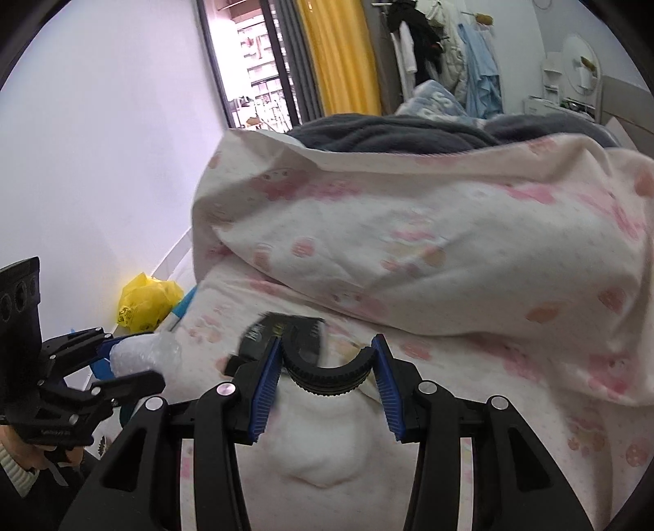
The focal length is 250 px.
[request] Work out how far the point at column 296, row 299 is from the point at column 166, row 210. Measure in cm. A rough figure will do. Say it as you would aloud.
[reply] One hundred forty-one centimetres
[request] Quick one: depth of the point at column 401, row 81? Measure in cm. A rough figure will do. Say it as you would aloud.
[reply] One hundred twenty-one centimetres
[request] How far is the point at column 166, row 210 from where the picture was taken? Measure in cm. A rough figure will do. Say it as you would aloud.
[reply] One hundred twenty-four centimetres
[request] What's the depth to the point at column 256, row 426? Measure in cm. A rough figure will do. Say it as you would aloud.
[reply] Seven centimetres
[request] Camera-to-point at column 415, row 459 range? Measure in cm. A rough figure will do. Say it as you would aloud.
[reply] Thirteen centimetres
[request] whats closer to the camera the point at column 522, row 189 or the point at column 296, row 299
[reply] The point at column 522, row 189
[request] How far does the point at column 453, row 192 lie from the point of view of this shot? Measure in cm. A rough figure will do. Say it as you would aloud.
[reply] Seventeen centimetres
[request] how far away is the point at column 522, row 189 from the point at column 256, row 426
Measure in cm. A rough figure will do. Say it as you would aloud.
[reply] Twenty-one centimetres
